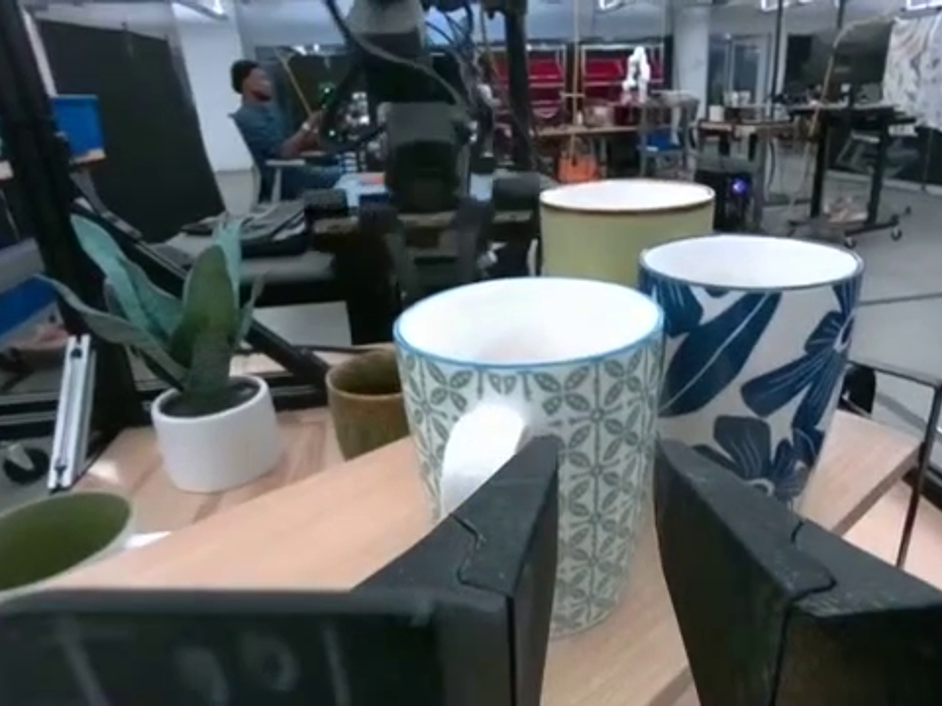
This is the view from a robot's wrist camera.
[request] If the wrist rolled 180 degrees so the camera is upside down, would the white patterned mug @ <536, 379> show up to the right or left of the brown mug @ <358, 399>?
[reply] left
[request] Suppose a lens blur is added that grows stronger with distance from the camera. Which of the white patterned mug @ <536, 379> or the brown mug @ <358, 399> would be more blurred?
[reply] the brown mug
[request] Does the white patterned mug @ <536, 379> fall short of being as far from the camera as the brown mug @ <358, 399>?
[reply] yes
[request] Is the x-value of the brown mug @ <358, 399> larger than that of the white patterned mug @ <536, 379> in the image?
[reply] no
